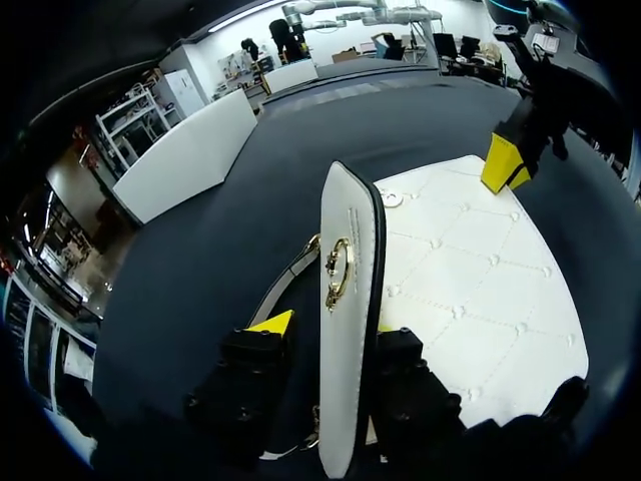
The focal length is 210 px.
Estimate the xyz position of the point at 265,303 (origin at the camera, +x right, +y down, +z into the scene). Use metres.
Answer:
(-0.049, 0.058, 0.181)

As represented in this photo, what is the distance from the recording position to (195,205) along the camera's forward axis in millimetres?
377

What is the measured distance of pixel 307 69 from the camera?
3.566 ft

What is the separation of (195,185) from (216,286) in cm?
27.0

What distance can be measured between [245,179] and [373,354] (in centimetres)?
37.1

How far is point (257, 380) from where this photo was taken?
0.209ft

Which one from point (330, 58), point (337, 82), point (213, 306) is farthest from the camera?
point (330, 58)

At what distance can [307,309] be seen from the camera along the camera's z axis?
0.17 meters

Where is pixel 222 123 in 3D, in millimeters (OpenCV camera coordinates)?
(-228, -270, 407)

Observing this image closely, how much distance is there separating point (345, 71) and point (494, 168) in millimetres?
1476

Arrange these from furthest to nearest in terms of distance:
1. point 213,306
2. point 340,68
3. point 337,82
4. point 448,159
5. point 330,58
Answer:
point 330,58 → point 340,68 → point 337,82 → point 448,159 → point 213,306

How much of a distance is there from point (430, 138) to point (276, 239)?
293 mm

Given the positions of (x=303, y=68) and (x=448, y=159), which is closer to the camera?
(x=448, y=159)

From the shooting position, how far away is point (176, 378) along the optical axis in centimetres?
15.4

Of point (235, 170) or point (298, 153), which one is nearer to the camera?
point (298, 153)

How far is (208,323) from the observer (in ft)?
0.63

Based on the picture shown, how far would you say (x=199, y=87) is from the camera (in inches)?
133.43

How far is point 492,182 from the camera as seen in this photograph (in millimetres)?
119

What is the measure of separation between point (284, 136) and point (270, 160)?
0.377 feet

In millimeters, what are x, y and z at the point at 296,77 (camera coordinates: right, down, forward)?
(-156, -1079, 1114)

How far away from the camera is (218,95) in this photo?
3951 mm

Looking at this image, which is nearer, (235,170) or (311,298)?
(311,298)

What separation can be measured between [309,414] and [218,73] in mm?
5895
